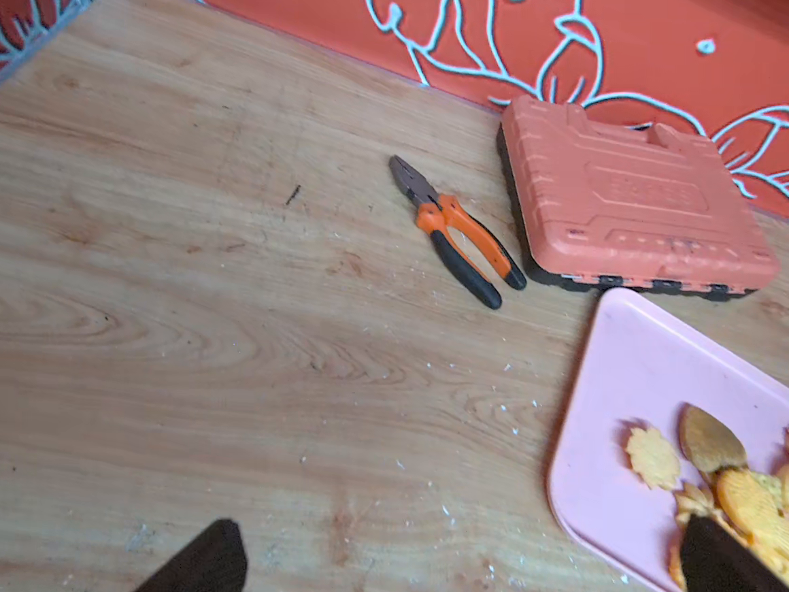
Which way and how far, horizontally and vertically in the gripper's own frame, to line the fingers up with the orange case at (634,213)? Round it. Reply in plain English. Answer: Shift 16 cm right and 5 cm down.
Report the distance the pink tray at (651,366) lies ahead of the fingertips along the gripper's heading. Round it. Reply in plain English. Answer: Around 27 cm forward.
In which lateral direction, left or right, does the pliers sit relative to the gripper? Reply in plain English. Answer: That's left.
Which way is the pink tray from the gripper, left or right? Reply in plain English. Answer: Right, judging by the image.
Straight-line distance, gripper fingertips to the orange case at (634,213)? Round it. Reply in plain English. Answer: I'd put it at 38 cm.
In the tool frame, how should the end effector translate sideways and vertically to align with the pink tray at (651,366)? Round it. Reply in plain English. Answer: Move the gripper 17 cm right and 16 cm down.
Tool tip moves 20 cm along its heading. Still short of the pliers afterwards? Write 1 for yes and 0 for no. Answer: 1
